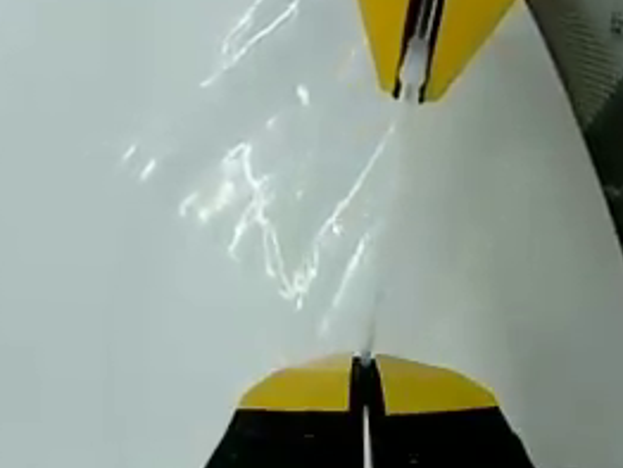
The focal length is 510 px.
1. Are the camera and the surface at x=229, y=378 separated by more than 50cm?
No
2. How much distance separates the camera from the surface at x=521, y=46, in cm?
23.4cm
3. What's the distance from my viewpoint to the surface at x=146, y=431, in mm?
231mm
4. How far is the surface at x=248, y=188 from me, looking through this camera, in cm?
25.2cm
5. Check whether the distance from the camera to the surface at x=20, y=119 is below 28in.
Yes
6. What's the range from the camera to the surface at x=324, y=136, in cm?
24.9cm
